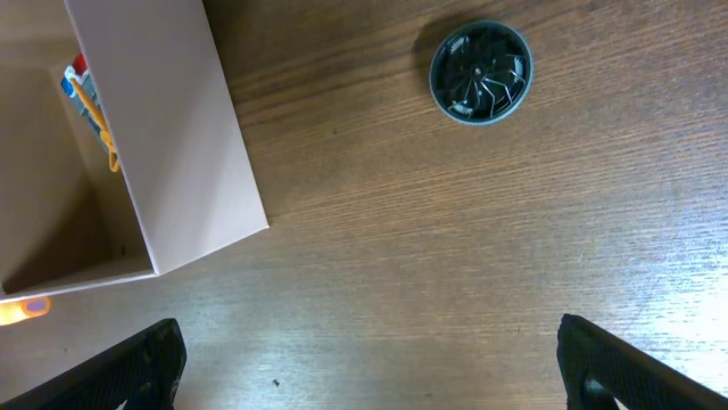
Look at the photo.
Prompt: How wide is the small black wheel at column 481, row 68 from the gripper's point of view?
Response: 0.051 m.

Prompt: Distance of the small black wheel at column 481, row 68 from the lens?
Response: 0.189 m.

